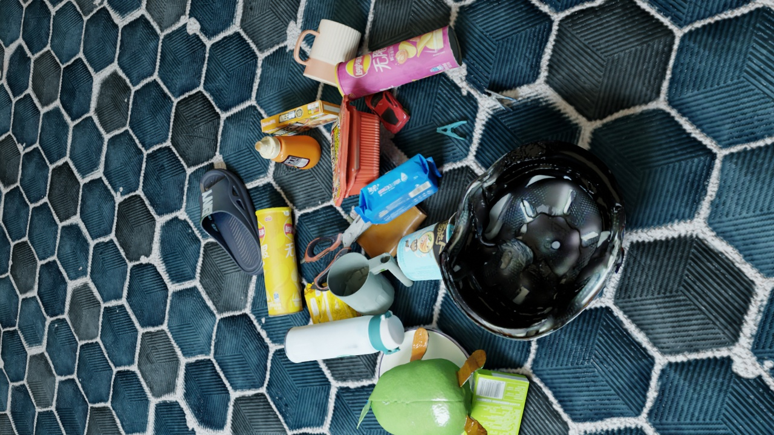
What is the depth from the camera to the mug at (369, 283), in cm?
96.5
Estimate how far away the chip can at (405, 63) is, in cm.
94.4
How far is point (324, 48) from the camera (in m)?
0.978
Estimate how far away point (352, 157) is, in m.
0.924
